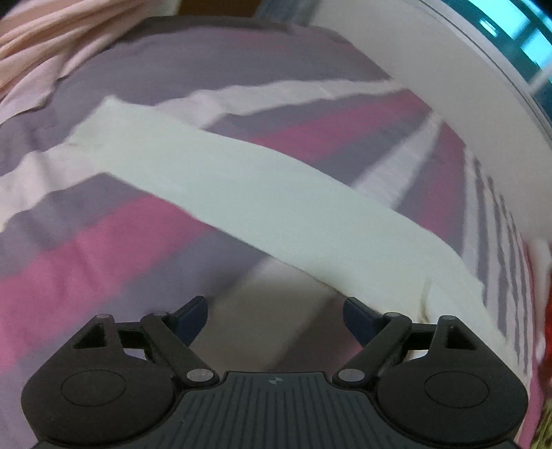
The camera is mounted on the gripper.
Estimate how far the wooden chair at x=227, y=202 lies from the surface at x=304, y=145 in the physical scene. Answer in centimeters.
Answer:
No wooden chair in view, so I can't say.
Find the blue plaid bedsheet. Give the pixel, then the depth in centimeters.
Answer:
I can't tell, because I don't see any blue plaid bedsheet.
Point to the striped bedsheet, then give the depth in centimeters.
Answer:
x=86, y=269, 12.8 centimetres
